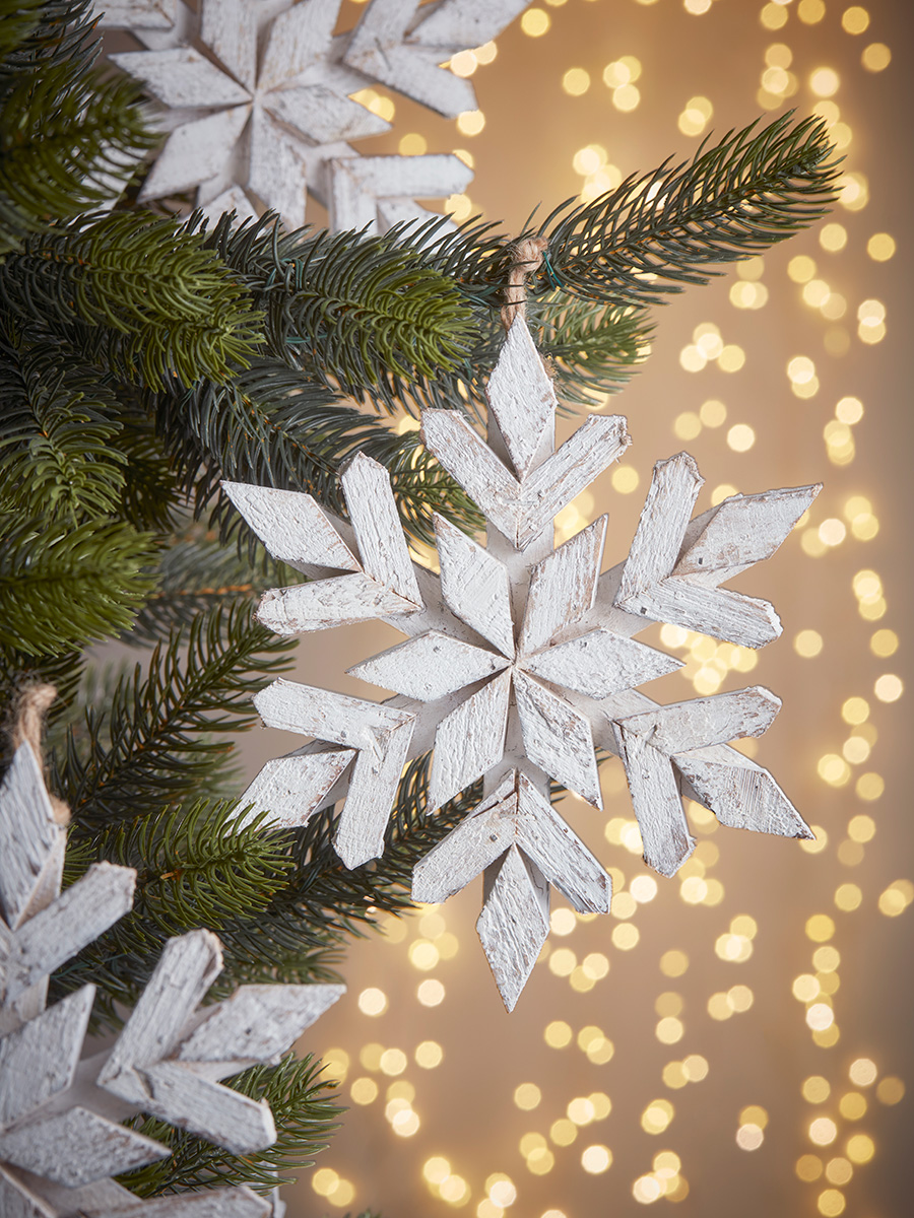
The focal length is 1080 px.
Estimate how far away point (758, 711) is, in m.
0.273
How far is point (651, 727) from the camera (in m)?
0.276
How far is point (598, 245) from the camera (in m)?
0.290
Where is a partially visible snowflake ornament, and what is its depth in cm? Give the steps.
Location: (520, 662)
Edges: (506, 1003), (520, 316)
Span in pixels = √((520 - 506)² + (1003 - 316)²) = 687 px
Real span ≈ 17.5 cm
Depth = focal length · real span / span in pixels = 1080 · 17.5 / 687 = 27.5 cm
